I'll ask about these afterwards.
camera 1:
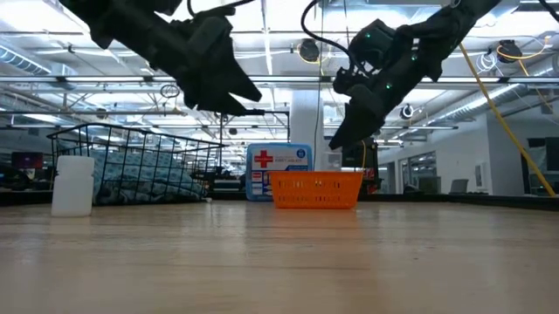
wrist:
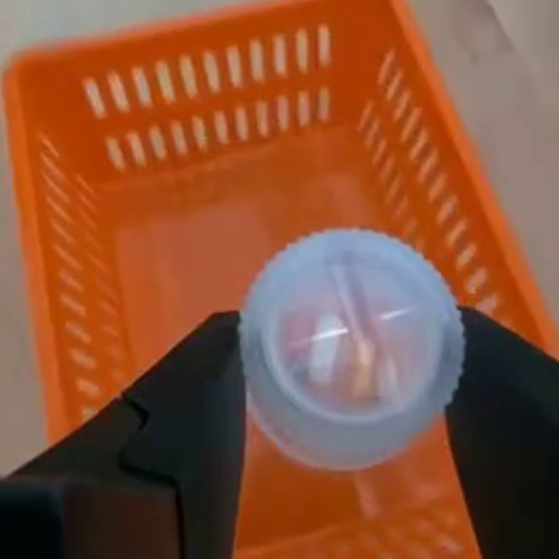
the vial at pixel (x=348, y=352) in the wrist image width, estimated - 30 mm.
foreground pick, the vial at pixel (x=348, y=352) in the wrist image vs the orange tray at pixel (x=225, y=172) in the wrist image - The vial.
